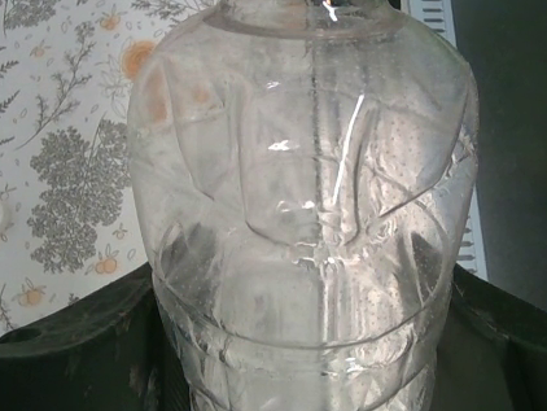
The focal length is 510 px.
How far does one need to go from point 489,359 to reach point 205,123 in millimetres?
57

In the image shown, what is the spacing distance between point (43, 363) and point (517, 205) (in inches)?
16.48

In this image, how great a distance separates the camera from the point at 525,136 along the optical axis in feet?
1.392

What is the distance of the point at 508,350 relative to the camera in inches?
2.81

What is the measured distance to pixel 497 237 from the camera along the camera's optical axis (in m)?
0.403

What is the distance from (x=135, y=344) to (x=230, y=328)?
0.017 metres

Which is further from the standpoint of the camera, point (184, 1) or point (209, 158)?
point (184, 1)

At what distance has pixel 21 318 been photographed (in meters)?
0.394

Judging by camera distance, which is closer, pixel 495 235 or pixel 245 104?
pixel 245 104

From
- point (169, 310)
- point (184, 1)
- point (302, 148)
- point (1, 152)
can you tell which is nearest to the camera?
point (302, 148)

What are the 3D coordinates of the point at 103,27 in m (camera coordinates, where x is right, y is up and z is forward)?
(-0.153, 0.160, 0.456)

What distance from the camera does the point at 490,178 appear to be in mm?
416

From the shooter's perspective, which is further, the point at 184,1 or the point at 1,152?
the point at 184,1

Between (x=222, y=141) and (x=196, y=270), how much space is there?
0.84 inches

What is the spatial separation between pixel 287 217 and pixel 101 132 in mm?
392

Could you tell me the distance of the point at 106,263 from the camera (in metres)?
0.403

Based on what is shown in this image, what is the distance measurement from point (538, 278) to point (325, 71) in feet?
1.282

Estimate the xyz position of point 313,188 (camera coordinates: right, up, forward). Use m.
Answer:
(0.006, 0.002, 0.070)

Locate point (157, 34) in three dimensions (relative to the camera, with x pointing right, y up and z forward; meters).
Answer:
(-0.104, 0.154, 0.454)

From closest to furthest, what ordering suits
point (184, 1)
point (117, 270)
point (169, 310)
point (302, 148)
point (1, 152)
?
1. point (302, 148)
2. point (169, 310)
3. point (117, 270)
4. point (1, 152)
5. point (184, 1)

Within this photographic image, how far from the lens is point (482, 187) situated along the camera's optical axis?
1.358 ft

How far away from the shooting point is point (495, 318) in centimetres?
8.4

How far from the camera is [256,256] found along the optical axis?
2.93 inches
